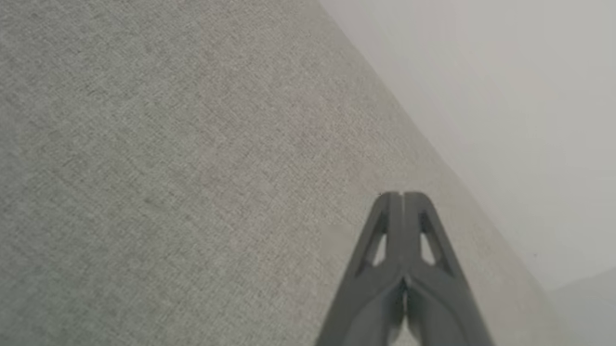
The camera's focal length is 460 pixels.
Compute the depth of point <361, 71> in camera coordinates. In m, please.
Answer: About 0.420 m.
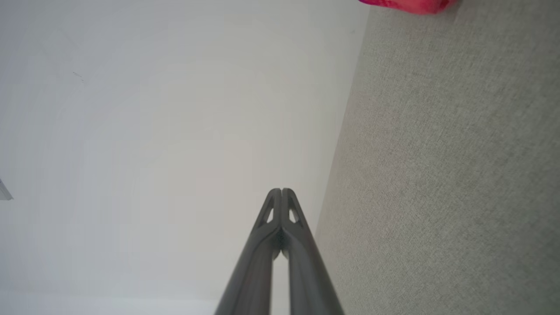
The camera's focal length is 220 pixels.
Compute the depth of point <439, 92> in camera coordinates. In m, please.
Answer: About 0.154 m.
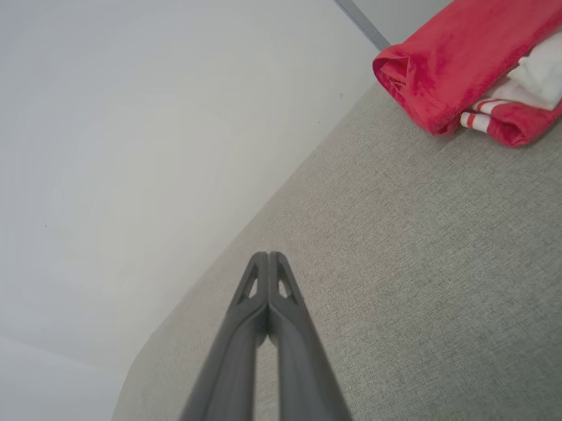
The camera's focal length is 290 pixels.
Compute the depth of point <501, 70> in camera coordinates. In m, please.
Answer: About 0.195 m.
